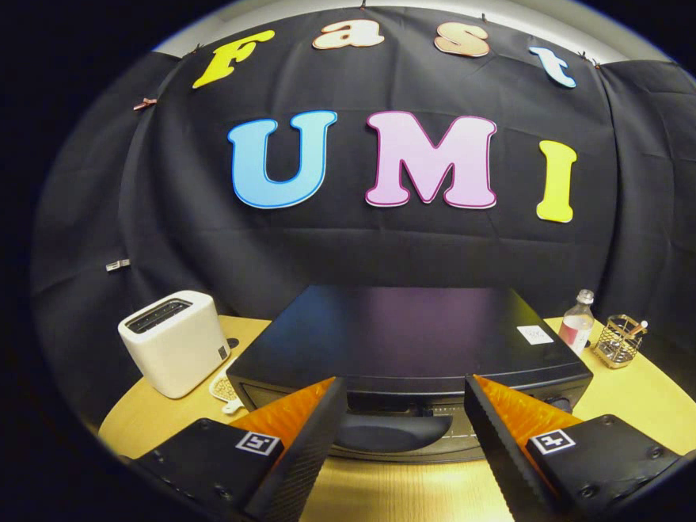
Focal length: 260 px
Are the camera and the bottle at column 576, row 322 less than 150 millimeters apart?
No.
What is the distance between the camera and the spot at pixel column 354, row 203?
~671 millimeters.
please estimate depth for the spot at pixel column 266, row 207
~692 millimeters.
Does the spot at pixel column 284, row 232 lie beyond 1000 millimeters of the camera?
No.
Depth of the toaster oven at column 409, row 344 from the viewer?
~223 millimeters.
Estimate the distance between the camera and the spot at pixel column 313, row 261.
~715 millimeters.
What's the z-distance of the spot at pixel column 225, row 314 from the camera?
~778 millimeters.
